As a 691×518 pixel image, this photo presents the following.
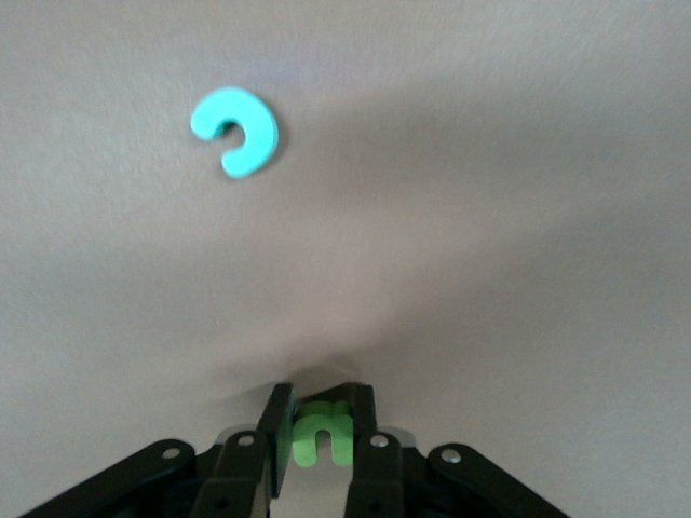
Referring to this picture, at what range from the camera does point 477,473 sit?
10.3cm

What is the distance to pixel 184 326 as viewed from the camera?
149 millimetres

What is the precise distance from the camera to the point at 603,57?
0.128 metres

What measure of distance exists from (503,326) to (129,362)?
0.137 m

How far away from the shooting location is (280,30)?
0.123 meters

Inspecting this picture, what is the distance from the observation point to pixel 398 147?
0.439 ft

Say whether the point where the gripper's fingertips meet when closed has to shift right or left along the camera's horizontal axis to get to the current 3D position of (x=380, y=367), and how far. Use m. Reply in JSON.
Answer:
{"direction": "right", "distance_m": 0.022}

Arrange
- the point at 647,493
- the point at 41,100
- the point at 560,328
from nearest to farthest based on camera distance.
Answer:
the point at 41,100
the point at 560,328
the point at 647,493

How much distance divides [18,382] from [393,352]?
13.8 cm

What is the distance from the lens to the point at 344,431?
15.0 centimetres

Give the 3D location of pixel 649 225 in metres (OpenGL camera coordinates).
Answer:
(0.103, 0.013, -0.143)

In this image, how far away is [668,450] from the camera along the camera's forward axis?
0.168 meters

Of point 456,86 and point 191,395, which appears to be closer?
point 456,86

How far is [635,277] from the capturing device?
0.148 meters

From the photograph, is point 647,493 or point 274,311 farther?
point 647,493

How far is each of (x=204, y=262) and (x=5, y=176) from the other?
0.221 ft

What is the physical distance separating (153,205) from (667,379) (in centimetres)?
19.8

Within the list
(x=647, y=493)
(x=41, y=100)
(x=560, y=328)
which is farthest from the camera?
(x=647, y=493)

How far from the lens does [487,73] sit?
0.128 meters

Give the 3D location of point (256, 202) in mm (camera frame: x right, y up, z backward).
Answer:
(-30, 20, -137)

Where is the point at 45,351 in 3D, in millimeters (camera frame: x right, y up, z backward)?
(-110, -32, -150)

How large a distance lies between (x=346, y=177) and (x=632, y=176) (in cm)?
9.5

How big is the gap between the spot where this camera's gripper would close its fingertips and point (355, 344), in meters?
0.037

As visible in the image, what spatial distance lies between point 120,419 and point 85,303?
4.7 cm

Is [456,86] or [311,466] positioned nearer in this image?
[456,86]

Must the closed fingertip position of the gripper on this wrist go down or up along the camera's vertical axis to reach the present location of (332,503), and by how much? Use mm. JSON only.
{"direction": "down", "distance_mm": 37}

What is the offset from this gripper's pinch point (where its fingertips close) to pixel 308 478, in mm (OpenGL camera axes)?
(-6, -25, -4)
